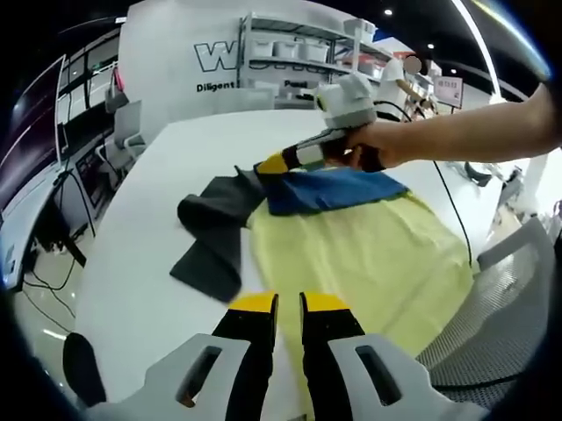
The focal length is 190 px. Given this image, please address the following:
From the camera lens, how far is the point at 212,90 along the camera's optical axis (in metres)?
2.024

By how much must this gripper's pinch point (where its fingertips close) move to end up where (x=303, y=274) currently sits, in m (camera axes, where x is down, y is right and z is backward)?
(0.021, 0.022, -0.072)

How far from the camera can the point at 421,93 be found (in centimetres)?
260.5

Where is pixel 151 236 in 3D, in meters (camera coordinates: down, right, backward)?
(0.039, -0.201, -0.226)

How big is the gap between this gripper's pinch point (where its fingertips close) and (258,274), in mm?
81

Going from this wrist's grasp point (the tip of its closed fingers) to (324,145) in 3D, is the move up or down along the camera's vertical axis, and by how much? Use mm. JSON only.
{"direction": "up", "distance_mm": 134}

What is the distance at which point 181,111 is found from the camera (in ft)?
6.557

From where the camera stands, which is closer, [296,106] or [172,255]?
[172,255]

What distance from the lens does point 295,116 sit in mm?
910

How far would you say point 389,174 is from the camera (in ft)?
1.398

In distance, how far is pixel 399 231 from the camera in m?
0.254

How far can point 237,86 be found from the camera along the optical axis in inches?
83.88

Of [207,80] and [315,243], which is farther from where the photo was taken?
[207,80]

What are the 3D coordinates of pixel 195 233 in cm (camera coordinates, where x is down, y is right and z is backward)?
(3.2, -12.2, -23.0)

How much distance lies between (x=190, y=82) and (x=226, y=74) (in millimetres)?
520

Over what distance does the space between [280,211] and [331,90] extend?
18.5cm

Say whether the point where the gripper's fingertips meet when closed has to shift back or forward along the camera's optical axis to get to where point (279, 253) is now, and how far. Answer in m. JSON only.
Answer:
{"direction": "forward", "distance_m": 0.094}

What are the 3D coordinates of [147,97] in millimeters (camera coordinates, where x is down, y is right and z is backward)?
(-1461, -1794, -1570)

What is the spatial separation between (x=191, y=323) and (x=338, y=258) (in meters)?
0.181

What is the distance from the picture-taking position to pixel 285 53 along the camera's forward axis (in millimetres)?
1637

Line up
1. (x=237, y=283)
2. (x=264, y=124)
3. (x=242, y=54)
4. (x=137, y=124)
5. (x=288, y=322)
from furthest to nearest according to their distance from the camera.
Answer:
(x=242, y=54) > (x=137, y=124) > (x=264, y=124) > (x=237, y=283) > (x=288, y=322)

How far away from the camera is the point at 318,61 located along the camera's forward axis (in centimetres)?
172.9

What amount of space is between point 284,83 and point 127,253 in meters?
2.932

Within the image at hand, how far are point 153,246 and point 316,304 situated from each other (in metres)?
0.238

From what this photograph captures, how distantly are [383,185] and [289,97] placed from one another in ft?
7.509

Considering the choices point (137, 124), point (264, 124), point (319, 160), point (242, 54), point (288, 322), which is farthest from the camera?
point (242, 54)
